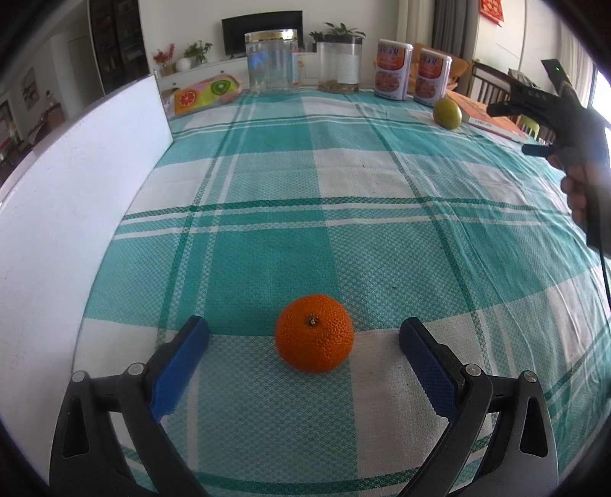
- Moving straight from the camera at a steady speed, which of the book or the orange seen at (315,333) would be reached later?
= the book
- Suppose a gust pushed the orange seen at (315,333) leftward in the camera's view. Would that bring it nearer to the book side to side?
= no
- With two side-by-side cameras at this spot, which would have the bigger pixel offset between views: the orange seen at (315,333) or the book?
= the orange
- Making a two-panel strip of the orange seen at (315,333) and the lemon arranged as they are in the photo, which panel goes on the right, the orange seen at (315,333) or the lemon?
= the lemon
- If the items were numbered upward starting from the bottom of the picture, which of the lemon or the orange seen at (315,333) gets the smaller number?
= the orange
